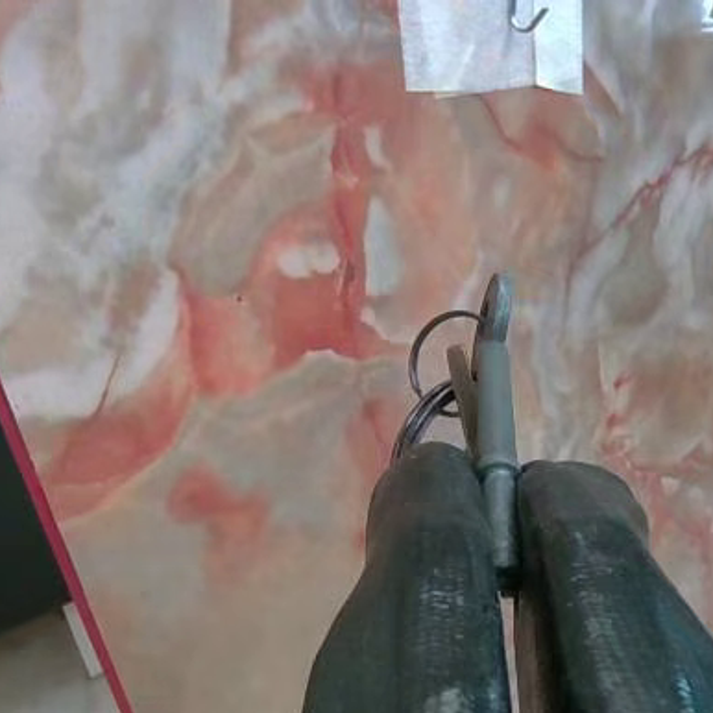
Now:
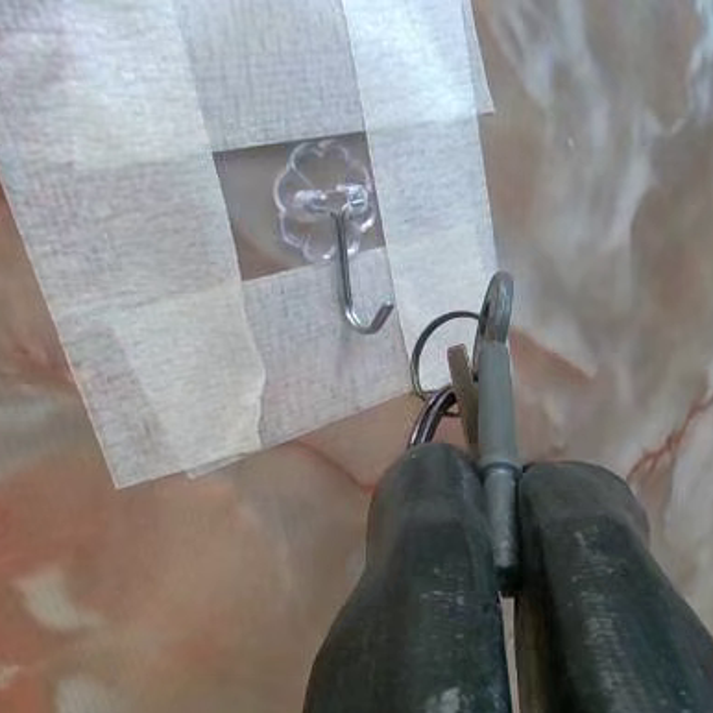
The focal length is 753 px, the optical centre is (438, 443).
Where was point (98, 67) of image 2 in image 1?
out of view
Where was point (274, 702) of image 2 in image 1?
[450, 263]
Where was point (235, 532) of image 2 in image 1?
[447, 142]
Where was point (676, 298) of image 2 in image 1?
[674, 74]
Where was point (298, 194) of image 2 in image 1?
out of view
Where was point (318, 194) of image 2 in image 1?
out of view
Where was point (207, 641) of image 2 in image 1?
[427, 207]
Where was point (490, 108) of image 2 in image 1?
out of view
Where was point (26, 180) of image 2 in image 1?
out of view
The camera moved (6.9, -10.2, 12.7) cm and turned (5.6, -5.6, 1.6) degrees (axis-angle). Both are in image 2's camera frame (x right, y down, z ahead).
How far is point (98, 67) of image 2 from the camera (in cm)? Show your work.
Same point in image 1: out of view, so can't triangulate
Depth by eye ~ 11.8 cm
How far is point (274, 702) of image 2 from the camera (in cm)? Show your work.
Same point in image 1: (450, 263)
Lens distortion: small
Corrected for the turn = (450, 263) rotated by (-5.6, 5.6, -1.6) degrees = (519, 337)
Disparity in y = 337 - 702 = -365 px
Pixels from centre = 337 - 443 = -106 px
Depth = (focal length * move down - pixels from centre * move ahead) / disparity = (753 * (-10.2) - (-106) * 12.7) / (-365) = (-7680.6 - (-1346.2)) / (-365) = -6334.4 / (-365) = 17.4 cm
